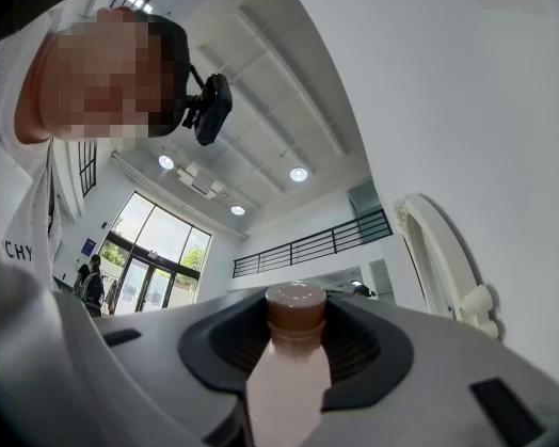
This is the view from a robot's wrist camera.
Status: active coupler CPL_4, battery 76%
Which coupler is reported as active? CPL_4
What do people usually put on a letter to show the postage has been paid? A postage stamp
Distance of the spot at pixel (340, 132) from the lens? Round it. 4.5 m
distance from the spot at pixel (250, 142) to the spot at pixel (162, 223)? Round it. 4.2 m
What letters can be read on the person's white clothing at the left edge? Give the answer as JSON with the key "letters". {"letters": "CHY"}
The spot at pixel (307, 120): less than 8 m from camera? Yes
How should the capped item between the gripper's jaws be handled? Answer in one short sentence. Grip it gently but firmly around its body and keep it upright.
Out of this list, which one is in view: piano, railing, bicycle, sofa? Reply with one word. Railing
